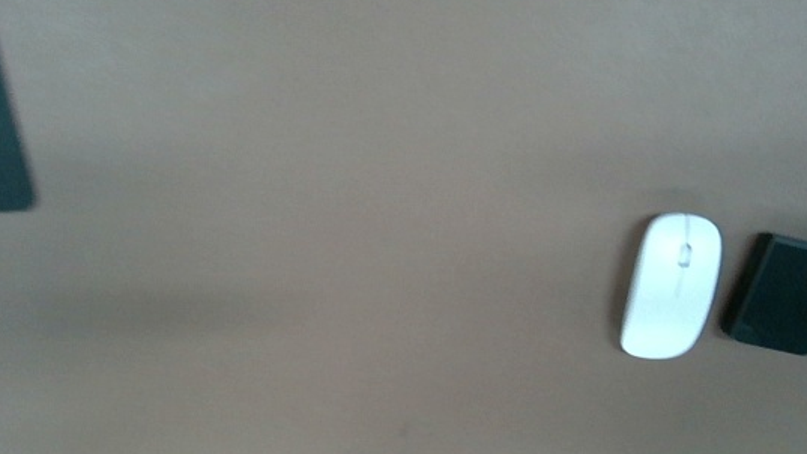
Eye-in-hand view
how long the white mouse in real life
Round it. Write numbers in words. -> Eleven centimetres
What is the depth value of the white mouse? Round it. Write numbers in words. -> Forty-one centimetres
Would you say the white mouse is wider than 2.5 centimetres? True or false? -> True
